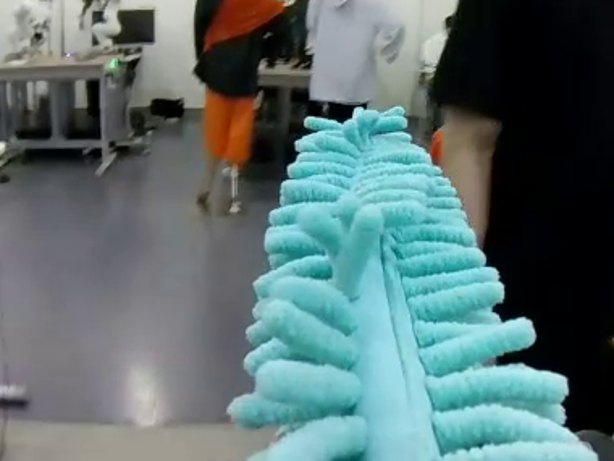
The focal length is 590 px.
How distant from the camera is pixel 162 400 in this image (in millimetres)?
1869

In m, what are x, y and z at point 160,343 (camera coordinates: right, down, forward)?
(-0.567, 0.436, 2.187)

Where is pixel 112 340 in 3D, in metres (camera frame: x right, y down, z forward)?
(-0.763, 0.429, 2.175)

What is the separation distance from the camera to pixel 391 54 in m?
2.973

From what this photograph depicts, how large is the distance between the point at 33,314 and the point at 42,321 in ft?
0.225

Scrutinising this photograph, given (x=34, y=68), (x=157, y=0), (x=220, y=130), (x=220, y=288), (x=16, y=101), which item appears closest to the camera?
(x=220, y=288)

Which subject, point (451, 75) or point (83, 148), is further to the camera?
point (83, 148)

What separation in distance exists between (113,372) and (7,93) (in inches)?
116.07

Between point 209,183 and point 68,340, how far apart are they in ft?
5.010

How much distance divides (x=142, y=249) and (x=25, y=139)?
1.984 metres

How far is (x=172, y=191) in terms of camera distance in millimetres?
3749

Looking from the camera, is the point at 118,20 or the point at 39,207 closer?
the point at 39,207

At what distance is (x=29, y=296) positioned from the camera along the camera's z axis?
241.2 centimetres

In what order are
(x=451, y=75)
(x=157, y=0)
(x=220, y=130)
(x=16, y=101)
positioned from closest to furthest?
1. (x=451, y=75)
2. (x=220, y=130)
3. (x=16, y=101)
4. (x=157, y=0)

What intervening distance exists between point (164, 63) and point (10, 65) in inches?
80.27

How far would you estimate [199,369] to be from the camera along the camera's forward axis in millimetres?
2048

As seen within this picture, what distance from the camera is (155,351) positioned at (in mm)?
2130

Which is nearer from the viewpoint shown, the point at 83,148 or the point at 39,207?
the point at 39,207

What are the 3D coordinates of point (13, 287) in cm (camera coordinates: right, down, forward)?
(-136.3, 26.5, 247.5)

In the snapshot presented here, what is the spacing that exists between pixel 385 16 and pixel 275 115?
1.656 m

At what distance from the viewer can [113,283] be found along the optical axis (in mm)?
2594

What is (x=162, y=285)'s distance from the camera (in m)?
2.614

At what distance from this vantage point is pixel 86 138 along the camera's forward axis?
14.015 ft
